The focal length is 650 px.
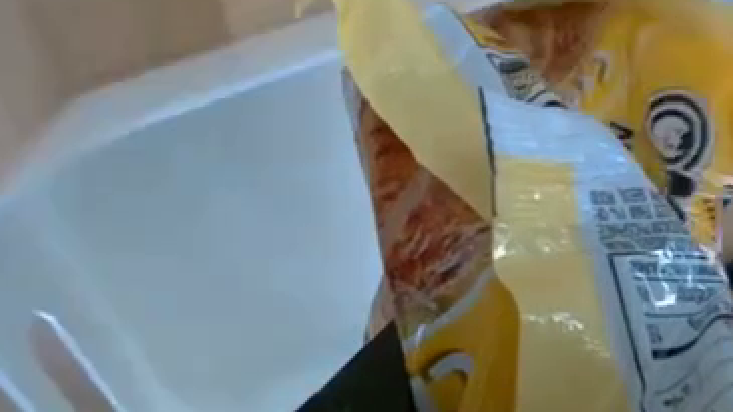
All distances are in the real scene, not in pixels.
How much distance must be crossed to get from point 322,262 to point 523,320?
7.56 inches

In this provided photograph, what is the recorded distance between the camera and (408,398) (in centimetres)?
7.5

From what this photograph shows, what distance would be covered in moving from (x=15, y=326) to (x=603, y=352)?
8.61 inches

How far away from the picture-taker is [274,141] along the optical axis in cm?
22.6

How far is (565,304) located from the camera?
6.4 centimetres

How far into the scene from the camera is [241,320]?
0.254 metres

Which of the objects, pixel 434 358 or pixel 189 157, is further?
pixel 189 157

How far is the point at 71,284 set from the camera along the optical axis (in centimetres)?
22.7

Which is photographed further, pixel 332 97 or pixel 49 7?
pixel 332 97

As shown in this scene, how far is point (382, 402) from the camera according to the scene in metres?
0.072

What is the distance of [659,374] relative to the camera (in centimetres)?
5.9

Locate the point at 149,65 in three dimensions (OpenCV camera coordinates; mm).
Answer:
(-64, -42, 204)

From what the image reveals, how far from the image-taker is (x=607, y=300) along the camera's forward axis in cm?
6.4

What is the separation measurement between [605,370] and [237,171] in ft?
0.599

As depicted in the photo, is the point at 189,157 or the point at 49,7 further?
the point at 189,157

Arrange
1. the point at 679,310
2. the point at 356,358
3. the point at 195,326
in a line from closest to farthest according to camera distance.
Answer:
the point at 679,310 → the point at 356,358 → the point at 195,326

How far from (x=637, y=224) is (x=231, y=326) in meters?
0.204

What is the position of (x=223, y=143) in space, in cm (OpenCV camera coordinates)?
(-4.6, -2.0, 22.2)

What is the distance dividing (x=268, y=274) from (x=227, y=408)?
0.058m

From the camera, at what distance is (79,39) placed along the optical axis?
197 millimetres

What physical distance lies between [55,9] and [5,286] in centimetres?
9.0

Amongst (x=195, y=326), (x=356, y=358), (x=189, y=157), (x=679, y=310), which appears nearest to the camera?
(x=679, y=310)

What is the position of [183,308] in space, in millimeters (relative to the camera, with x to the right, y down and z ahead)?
(-65, 37, 244)
